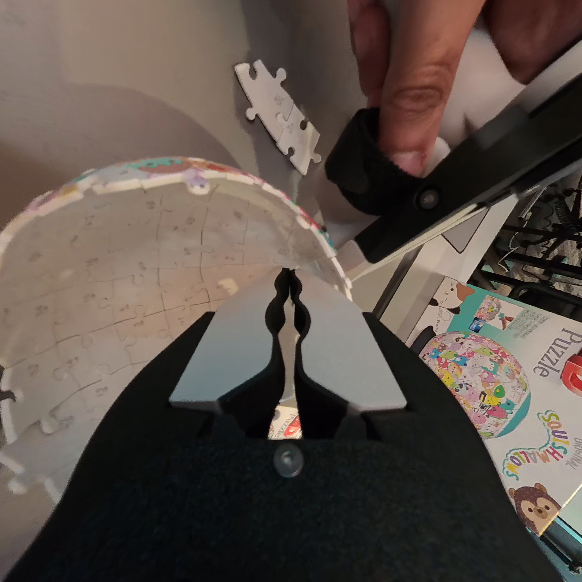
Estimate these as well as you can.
How far does the camera sit from the point at (200, 117)? That's 13.4 centimetres.
29 centimetres: is the point at (184, 64) farther than that from the camera? no
Does the gap between the lens and the point at (390, 355) exceed 20 centimetres? no
How far do you reckon the point at (268, 300) is from the point at (200, 117)? They're about 11.3 centimetres apart.
So which is further, the point at (268, 300) or the point at (192, 180)? Farther: the point at (268, 300)
